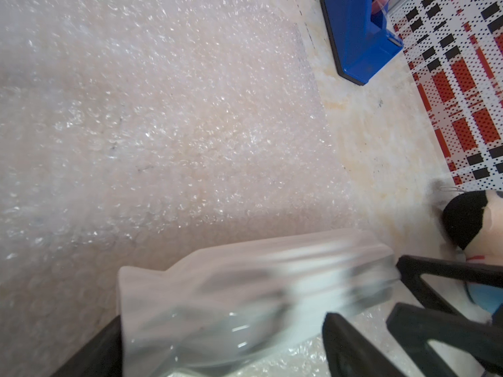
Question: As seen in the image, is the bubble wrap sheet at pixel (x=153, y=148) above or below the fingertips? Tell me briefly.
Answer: In the image, the bubble wrap sheet at pixel (x=153, y=148) is above the fingertips.

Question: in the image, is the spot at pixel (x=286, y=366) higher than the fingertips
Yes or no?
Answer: No.

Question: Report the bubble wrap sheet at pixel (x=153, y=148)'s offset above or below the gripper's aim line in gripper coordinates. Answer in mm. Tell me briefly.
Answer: Shift 45mm up.

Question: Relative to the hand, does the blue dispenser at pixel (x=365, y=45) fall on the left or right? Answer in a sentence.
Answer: To line up with the blue dispenser at pixel (x=365, y=45), the gripper must shift right.

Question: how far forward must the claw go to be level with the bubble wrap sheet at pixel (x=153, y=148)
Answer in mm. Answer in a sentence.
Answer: Measured along the approach axis, the fingertips are short of the bubble wrap sheet at pixel (x=153, y=148) by 97mm.

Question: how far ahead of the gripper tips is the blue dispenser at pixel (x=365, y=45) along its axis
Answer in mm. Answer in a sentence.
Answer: The approach depth from the fingertips to the blue dispenser at pixel (x=365, y=45) is about 295mm.

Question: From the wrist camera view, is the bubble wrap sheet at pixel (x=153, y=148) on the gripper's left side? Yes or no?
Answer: yes

